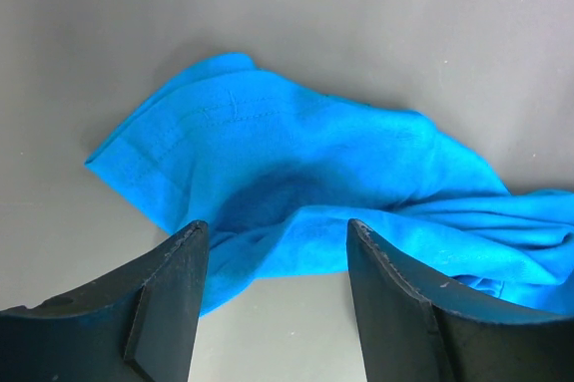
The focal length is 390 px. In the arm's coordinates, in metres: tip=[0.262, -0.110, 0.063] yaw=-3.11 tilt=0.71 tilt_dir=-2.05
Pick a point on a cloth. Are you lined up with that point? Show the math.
Cloth: at (236, 149)
Where the gripper would land, going straight down: (247, 202)
Error right in the picture ≈ -0.008 m
Error up in the picture ≈ 0.028 m
Picture right, in the arm's axes = (cos(yaw), sin(yaw)) = (cos(-3.11), sin(-3.11)) = (-1.000, -0.032)
Picture up, in the arm's axes = (-sin(yaw), cos(yaw)) = (0.032, -1.000)
Move = error right × picture right + error up × picture up = -0.008 × (-1.000, -0.032) + 0.028 × (0.032, -1.000) = (0.009, -0.028) m
Goal = tip + move = (0.262, -0.110) + (0.009, -0.028) = (0.271, -0.138) m
Distance to move = √(0.009² + (-0.028)²) = 0.029 m
Lined up (within 0.02 m)? 0.029 ≥ 0.02, so no
